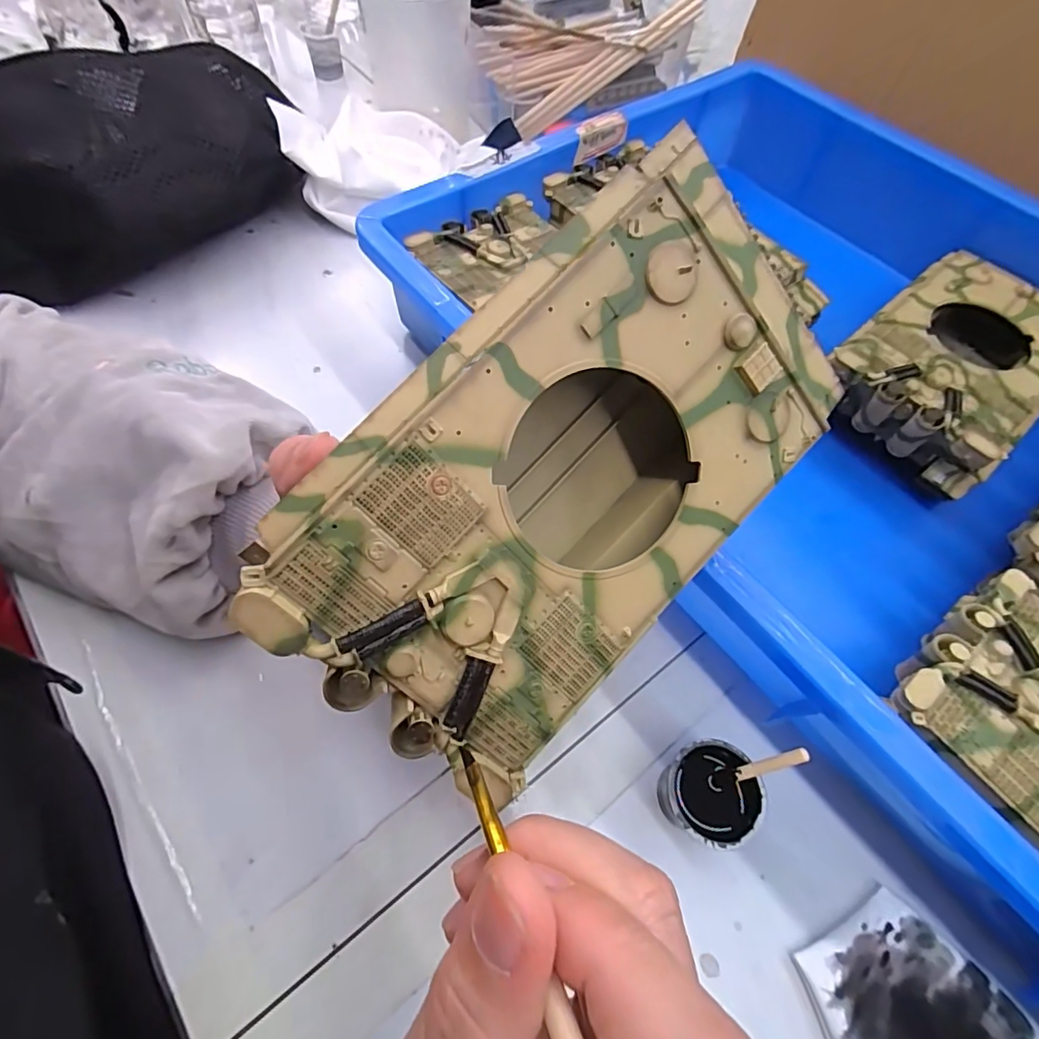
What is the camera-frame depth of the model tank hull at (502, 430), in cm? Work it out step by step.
Edge pixels: (747, 223), (334, 709)
Physical span across the line of sight ≈ 18.9 cm
Span in the image = √((747 − 334)² + (709 − 223)²) = 638 px
Focal length ≈ 540 px
Distance from the camera = focal length × physical span ÷ span in the image = 540 × 18.9 ÷ 638 = 16.0 cm
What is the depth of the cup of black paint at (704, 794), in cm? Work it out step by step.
Edge pixels: (712, 739), (713, 846)
Physical span across the line of sight ≈ 4.4 cm
Span in the image = √((713 − 712)² + (846 − 739)²) = 107 px
Distance from the camera = focal length × physical span ÷ span in the image = 540 × 4.4 ÷ 107 = 22.2 cm
